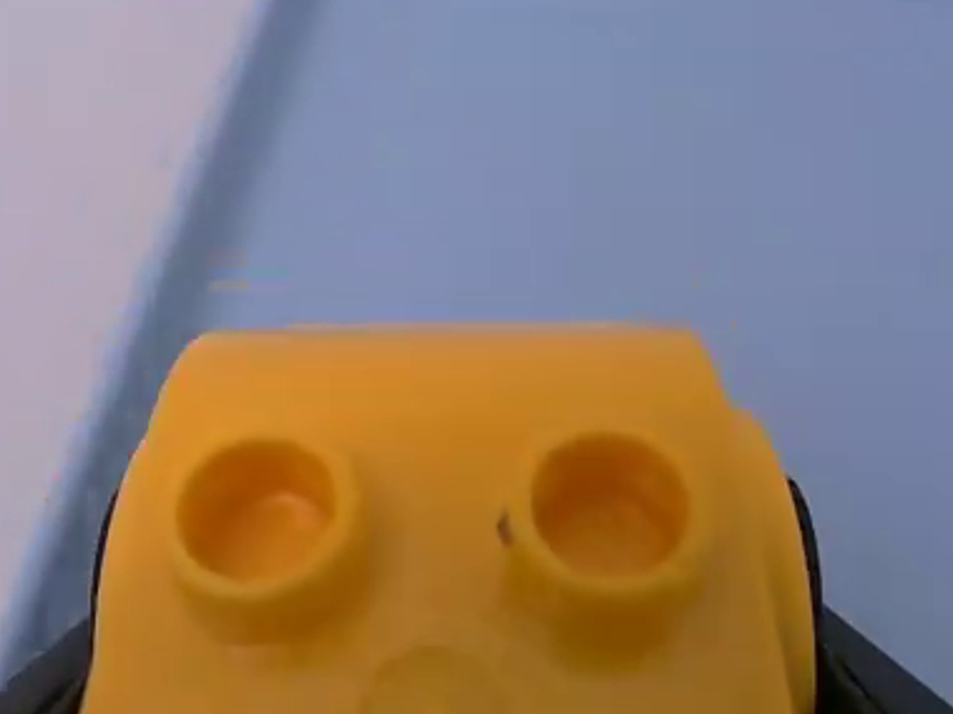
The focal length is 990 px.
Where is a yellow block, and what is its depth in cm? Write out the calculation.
Pixel: (458, 617)
Edge pixels: (99, 609), (808, 609)
Size in the image = 808 − 99 = 709 px
Physical size ≈ 4.9 cm
Distance = focal length × physical size / size in the image = 990 × 4.9 / 709 = 6.8 cm
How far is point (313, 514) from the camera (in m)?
0.068
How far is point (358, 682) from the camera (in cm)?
6.1
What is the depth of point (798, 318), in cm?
15.8
